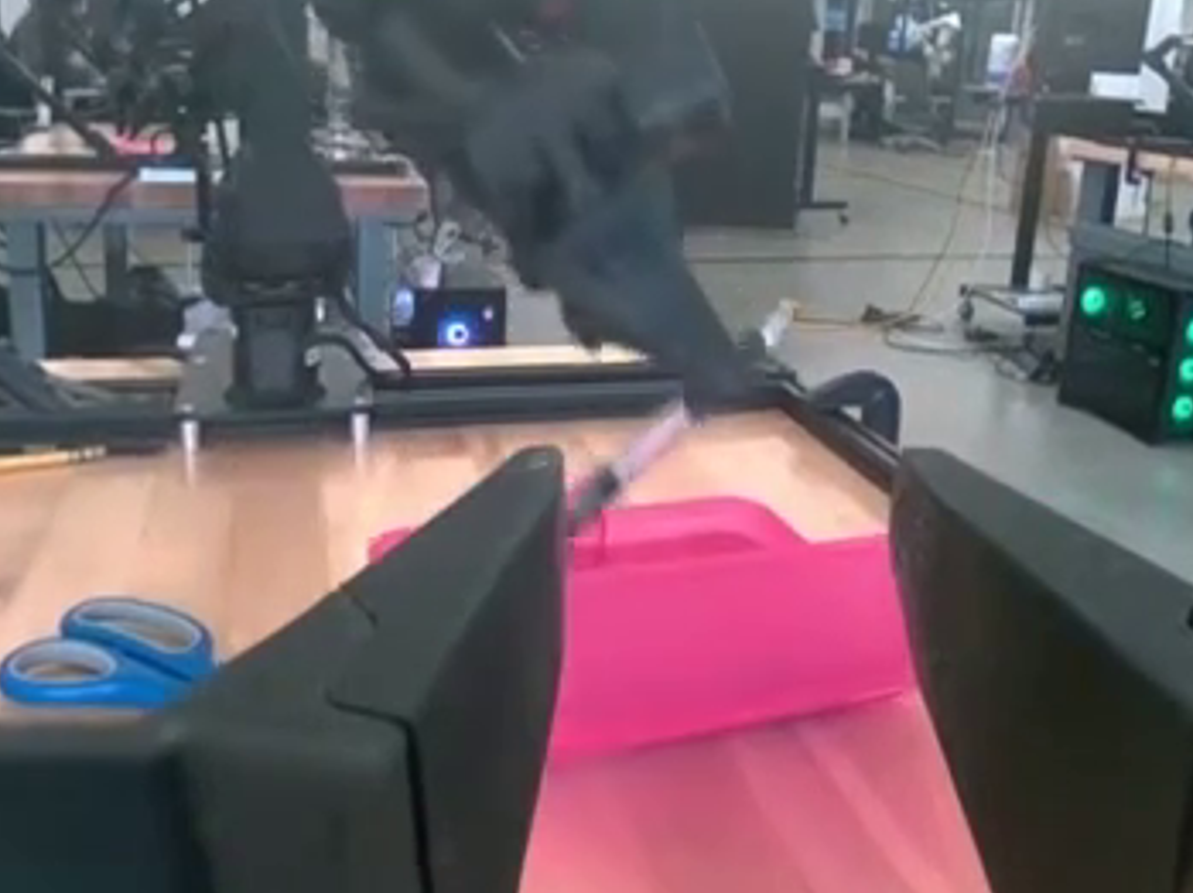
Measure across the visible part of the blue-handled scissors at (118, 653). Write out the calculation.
True size: about 8.1 cm
Edges: (8, 653), (213, 653)
Size in the image = 213 - 8 = 205 px
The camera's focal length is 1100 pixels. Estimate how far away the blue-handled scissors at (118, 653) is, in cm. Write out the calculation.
Depth = focal length * true size / size in the image = 1100 * 8.1 / 205 = 43.5 cm
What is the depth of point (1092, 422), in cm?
377.6
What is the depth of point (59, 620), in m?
0.458
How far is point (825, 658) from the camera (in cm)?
42.6
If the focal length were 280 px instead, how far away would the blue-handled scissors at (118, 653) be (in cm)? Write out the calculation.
Depth = focal length * true size / size in the image = 280 * 8.1 / 205 = 11.1 cm
